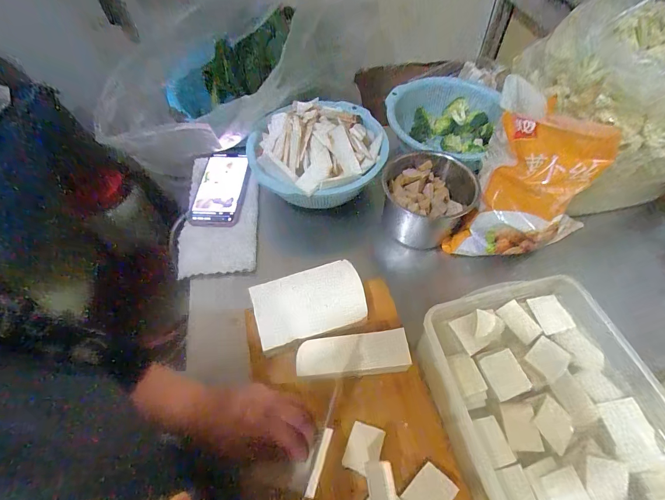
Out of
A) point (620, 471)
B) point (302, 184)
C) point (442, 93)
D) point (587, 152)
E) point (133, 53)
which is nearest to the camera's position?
point (620, 471)

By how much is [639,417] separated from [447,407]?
0.606 feet

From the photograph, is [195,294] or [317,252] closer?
[195,294]

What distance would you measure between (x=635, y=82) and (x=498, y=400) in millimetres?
400

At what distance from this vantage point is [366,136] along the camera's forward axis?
0.57m

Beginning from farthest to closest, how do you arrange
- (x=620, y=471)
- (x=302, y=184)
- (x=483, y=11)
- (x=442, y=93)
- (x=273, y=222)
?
(x=483, y=11) → (x=442, y=93) → (x=273, y=222) → (x=302, y=184) → (x=620, y=471)

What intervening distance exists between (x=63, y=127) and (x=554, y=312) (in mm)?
940

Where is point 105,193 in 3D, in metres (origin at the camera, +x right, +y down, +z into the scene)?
(-0.555, -0.139, 0.845)

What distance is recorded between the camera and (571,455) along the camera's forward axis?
12.71 inches

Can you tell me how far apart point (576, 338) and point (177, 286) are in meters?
0.52

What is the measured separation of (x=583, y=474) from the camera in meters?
0.31

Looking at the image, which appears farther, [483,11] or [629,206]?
[483,11]

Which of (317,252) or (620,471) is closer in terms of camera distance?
(620,471)

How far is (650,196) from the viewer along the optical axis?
55.8 cm

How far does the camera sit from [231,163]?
0.61 meters

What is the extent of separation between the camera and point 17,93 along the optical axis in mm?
668

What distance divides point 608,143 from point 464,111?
1.044 feet

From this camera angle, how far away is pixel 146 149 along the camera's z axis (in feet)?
2.15

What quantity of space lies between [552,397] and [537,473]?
0.240 ft

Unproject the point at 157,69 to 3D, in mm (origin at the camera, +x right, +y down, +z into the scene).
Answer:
(-382, -393, 752)

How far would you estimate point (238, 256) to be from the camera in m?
0.52

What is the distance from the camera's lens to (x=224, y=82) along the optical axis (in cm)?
72.8

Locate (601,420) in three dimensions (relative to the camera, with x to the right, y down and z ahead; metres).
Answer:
(0.263, 0.167, 0.338)
